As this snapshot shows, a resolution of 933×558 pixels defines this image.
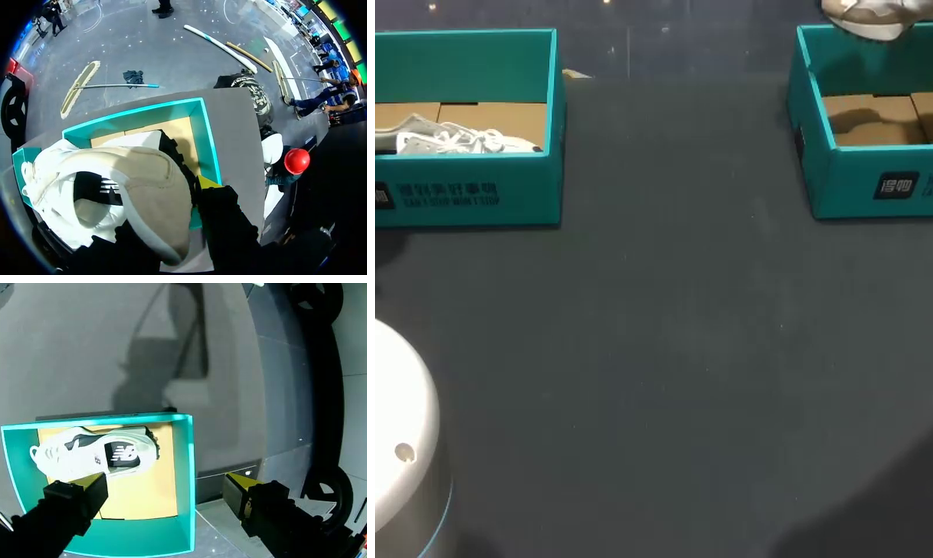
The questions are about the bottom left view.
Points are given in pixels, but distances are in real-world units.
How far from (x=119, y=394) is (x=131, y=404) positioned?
37 millimetres

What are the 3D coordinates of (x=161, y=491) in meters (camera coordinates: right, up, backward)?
(-0.052, -0.179, -0.381)

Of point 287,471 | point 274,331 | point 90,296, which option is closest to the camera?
point 90,296

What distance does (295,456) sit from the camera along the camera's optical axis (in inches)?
59.99

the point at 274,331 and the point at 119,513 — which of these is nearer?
the point at 119,513

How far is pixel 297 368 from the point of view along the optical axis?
144.4 cm

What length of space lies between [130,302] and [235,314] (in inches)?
12.22

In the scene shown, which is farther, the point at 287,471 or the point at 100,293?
the point at 287,471

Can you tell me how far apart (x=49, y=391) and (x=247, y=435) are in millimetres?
543

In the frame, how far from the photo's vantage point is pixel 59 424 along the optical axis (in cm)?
19.6

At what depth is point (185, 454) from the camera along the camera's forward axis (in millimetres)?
276

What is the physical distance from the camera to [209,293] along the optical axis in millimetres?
378

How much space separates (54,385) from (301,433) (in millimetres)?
2103

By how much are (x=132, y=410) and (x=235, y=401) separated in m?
0.265

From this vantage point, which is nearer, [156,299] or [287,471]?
[156,299]

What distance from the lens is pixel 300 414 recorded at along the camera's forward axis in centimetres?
148.8

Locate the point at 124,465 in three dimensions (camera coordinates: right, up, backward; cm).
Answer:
(-11.8, -9.2, -30.4)

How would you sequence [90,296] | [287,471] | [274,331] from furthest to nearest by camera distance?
[287,471] → [274,331] → [90,296]

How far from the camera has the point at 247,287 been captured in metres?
1.236

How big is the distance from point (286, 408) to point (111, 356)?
1633mm

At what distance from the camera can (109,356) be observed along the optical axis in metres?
0.333

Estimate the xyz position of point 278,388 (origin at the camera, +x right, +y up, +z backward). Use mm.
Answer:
(937, 306, -1374)

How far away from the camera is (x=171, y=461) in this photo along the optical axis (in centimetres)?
38.3
